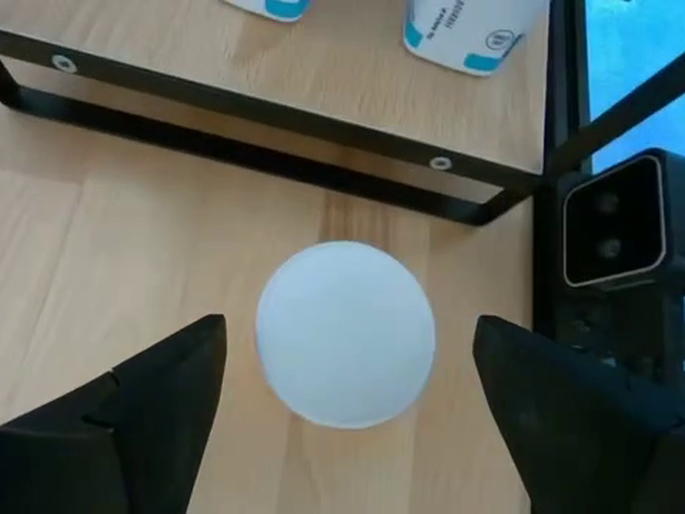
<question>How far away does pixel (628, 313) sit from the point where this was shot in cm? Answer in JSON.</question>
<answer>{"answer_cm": 17.6}</answer>
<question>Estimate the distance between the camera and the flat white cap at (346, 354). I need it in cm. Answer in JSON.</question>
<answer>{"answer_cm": 10.9}</answer>
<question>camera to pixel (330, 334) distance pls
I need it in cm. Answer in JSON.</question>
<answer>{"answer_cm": 10.9}</answer>
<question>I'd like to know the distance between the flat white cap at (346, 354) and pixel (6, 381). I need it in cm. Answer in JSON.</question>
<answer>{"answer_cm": 12.2}</answer>
